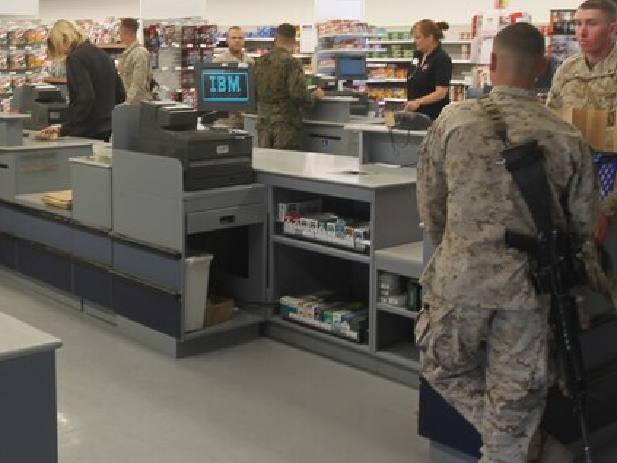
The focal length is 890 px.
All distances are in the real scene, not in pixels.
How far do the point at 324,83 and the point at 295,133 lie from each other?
2.13m

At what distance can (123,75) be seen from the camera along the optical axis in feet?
28.4

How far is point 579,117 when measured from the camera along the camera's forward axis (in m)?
3.74

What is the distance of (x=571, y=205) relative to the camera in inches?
121

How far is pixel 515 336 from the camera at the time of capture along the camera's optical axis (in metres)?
3.08

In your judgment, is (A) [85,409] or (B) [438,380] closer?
(B) [438,380]

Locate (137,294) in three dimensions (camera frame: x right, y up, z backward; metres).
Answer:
(-0.96, -0.35, -4.94)

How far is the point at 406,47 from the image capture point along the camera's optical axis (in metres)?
13.2

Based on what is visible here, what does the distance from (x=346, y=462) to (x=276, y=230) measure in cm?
164

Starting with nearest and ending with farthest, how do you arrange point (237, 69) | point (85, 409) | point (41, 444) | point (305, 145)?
point (41, 444), point (85, 409), point (237, 69), point (305, 145)

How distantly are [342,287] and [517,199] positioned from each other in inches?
93.9

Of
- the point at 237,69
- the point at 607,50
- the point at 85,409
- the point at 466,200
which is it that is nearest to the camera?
the point at 466,200

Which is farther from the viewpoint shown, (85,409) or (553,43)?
(553,43)

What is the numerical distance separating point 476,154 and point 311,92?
5852 mm

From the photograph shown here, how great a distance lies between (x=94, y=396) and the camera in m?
4.19

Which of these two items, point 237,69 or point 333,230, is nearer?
point 333,230

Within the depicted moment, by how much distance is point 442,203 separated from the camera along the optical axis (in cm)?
324

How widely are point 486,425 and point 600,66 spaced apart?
8.22 ft

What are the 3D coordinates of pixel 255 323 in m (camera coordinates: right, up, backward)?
(-0.31, -0.51, -5.10)

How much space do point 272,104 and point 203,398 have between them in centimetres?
446

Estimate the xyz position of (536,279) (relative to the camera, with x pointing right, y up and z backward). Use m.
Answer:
(0.71, -0.14, -3.02)

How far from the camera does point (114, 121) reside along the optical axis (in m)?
4.95

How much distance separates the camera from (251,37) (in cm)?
1519
